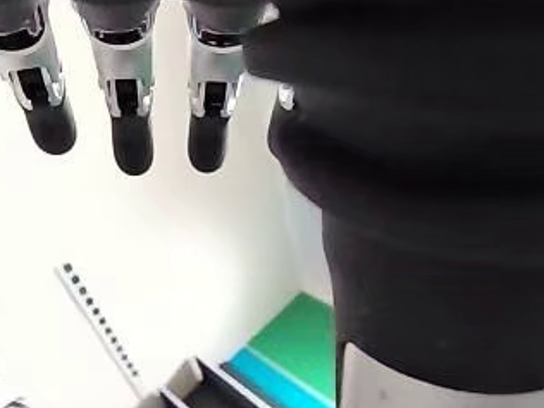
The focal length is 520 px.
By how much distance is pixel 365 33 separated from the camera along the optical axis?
75 millimetres

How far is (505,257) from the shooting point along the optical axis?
0.086 m

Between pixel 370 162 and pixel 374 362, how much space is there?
0.055 metres

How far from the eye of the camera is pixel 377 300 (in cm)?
10.7

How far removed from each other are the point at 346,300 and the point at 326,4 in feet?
0.190

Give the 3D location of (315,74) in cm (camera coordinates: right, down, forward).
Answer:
(0.5, -1.7, 7.5)

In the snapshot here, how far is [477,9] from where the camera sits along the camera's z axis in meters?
0.066

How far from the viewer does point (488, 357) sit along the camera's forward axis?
10.6 centimetres

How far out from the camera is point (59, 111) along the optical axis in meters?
0.179

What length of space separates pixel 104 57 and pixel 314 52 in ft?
0.396

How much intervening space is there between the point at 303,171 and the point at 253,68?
0.018m

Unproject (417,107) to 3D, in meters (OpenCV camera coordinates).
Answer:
(0.019, -0.012, 0.078)

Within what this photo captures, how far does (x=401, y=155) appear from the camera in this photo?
0.079 m

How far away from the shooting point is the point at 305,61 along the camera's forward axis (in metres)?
0.076

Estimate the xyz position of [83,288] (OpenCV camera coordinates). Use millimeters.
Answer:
(-702, 308, 1847)

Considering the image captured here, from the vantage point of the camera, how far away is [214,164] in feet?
0.708

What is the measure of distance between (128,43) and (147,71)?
17mm
